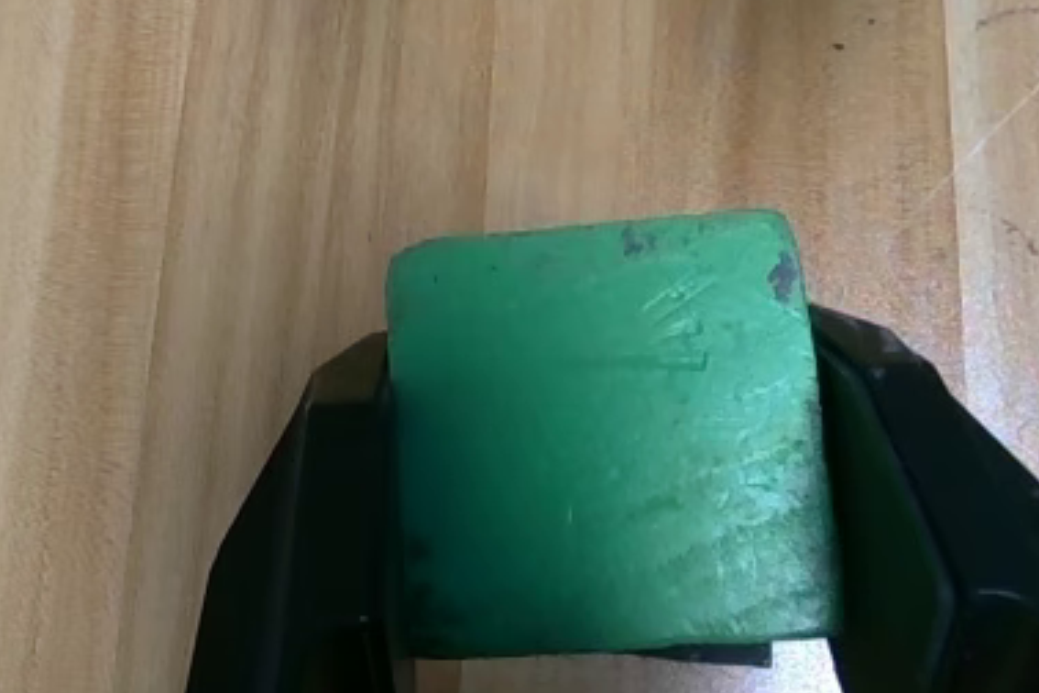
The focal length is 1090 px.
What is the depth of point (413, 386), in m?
0.112
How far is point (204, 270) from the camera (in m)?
0.199
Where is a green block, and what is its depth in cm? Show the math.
Location: (606, 433)
Edges: (599, 224), (622, 653)
Size in pixels = sqrt((622 - 599)^2 + (653 - 224)^2) = 430 px
Physical size: about 4.3 cm
Depth = focal length * physical size / size in pixels = 1090 * 4.3 / 430 = 10.9 cm
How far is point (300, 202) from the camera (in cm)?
20.1
